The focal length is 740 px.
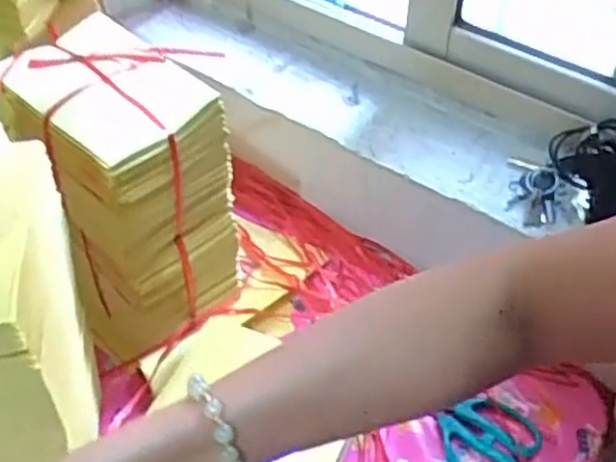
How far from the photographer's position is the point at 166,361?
695 mm

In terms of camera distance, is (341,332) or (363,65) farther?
(363,65)

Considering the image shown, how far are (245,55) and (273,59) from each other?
0.114ft

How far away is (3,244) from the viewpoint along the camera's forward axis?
44.5cm

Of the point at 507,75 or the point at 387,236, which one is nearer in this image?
the point at 507,75

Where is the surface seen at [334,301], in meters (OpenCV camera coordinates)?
(0.027, 0.073, 0.762)

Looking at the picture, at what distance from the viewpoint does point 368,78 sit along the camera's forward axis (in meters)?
0.846

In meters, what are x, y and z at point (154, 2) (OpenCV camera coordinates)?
(-0.205, -0.306, 0.991)

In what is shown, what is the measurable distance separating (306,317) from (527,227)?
235mm

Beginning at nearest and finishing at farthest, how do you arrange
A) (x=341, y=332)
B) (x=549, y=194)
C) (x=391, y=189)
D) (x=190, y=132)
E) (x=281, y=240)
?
(x=341, y=332) → (x=190, y=132) → (x=549, y=194) → (x=391, y=189) → (x=281, y=240)

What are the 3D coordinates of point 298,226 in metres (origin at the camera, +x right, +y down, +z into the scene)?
(-0.011, -0.006, 0.866)

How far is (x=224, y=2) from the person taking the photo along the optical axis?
96.8cm

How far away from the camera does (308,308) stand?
76.1cm

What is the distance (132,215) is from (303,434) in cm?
32.4

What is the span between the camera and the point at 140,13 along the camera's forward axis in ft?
3.261

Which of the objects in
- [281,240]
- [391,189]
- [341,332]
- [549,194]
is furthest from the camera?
[281,240]

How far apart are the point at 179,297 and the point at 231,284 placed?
6.6cm

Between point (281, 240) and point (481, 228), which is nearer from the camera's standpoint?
point (481, 228)

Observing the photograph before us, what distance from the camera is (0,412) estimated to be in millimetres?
467

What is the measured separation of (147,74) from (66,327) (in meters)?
0.218

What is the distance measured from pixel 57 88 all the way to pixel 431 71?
1.259ft

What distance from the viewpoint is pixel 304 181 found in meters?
0.871

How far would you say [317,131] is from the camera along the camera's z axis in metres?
0.805
